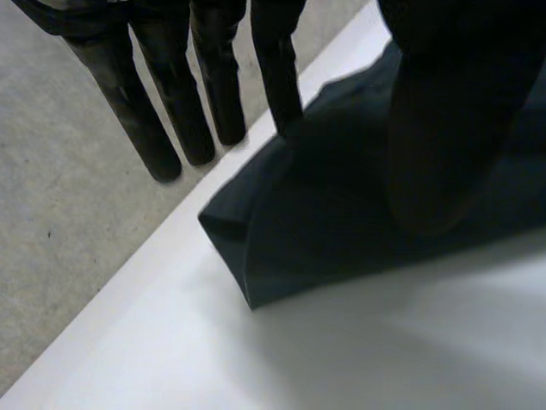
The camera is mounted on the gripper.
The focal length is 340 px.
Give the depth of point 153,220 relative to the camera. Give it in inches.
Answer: about 20.3 inches
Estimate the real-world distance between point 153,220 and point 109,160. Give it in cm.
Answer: about 10.7 centimetres
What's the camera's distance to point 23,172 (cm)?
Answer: about 42.7 centimetres
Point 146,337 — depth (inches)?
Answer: about 10.9 inches
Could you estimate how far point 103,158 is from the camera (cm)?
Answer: about 47.7 centimetres
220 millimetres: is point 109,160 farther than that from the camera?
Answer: yes
